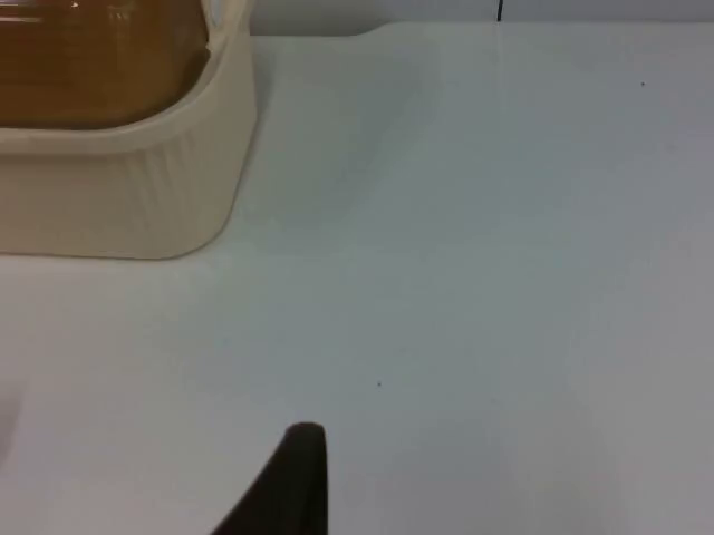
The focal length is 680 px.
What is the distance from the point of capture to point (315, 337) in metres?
0.45

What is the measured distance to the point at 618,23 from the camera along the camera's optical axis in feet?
2.32

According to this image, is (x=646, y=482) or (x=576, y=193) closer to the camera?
(x=646, y=482)

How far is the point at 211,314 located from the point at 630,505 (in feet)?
0.93

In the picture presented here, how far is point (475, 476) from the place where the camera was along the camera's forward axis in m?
0.39

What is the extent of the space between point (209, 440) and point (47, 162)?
205mm

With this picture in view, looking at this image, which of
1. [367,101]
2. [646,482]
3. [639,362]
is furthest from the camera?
[367,101]

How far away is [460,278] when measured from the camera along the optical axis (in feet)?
1.59

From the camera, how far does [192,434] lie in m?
0.41

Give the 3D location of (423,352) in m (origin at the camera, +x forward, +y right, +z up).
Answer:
(0.442, 0.044, -0.043)

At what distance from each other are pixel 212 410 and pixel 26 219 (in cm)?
20.0

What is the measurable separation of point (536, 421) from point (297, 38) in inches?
19.02

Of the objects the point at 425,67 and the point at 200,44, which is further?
the point at 425,67

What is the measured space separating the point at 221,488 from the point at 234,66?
295 mm

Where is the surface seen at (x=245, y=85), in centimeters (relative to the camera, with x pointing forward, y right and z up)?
(54.2, -8.7, 16.1)

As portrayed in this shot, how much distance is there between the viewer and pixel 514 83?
643 mm

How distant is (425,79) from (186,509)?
0.45 meters

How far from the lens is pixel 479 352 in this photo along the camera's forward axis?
0.44m

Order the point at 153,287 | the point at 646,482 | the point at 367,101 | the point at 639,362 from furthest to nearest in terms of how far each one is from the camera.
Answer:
the point at 367,101 → the point at 153,287 → the point at 639,362 → the point at 646,482

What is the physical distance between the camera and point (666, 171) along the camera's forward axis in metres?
0.55

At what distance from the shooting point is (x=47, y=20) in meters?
0.38

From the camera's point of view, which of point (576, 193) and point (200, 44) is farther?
point (576, 193)

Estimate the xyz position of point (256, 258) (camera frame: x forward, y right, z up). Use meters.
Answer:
(0.503, -0.074, 0.021)
